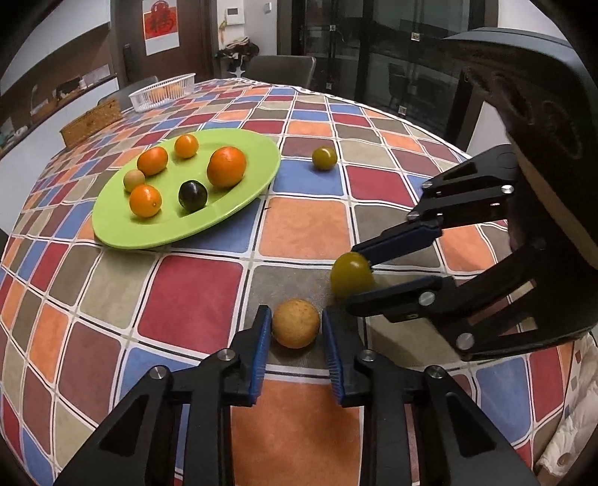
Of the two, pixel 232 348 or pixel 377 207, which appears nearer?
pixel 232 348

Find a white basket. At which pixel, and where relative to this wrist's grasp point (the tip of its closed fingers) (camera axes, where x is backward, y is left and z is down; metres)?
(160, 93), offset (-0.375, 0.435, -0.552)

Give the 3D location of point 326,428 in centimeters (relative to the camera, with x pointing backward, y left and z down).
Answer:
(-9.5, -1.6, 9.2)

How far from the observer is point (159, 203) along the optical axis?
0.181 m

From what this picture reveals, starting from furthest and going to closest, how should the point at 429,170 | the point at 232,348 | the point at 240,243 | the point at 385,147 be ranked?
the point at 385,147 → the point at 429,170 → the point at 240,243 → the point at 232,348

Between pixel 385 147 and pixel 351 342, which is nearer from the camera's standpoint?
pixel 351 342

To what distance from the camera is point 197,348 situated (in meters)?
0.121

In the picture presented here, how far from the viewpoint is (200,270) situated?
0.157m

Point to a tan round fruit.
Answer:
[295,323]

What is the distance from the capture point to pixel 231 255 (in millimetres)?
166

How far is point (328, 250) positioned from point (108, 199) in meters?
0.245

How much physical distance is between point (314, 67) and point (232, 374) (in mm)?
754

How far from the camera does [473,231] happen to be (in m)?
0.191

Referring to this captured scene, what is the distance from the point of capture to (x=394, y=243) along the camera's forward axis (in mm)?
125

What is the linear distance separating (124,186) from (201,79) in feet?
7.885

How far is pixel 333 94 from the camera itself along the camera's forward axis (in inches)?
56.77

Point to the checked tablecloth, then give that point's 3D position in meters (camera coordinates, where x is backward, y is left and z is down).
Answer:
[194,295], at (-0.144, 0.069, 0.028)

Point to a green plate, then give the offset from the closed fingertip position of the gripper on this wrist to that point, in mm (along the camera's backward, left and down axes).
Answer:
(239, 204), offset (-41, 44, -74)

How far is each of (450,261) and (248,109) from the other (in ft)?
1.493

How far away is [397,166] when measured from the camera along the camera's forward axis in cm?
26.2

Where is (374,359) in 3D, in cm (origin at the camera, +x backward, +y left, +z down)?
(-7.4, -2.8, 3.8)
